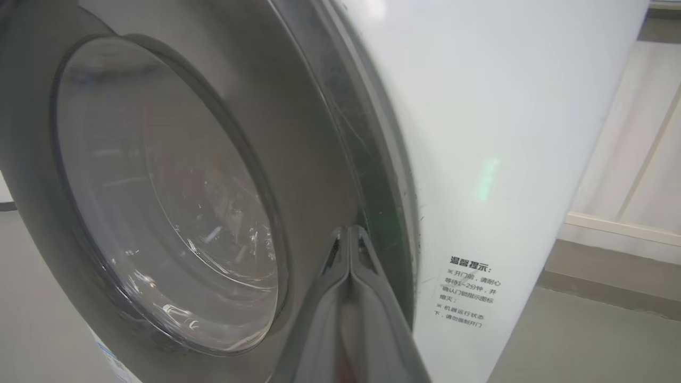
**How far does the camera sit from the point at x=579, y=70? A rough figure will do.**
10 centimeters

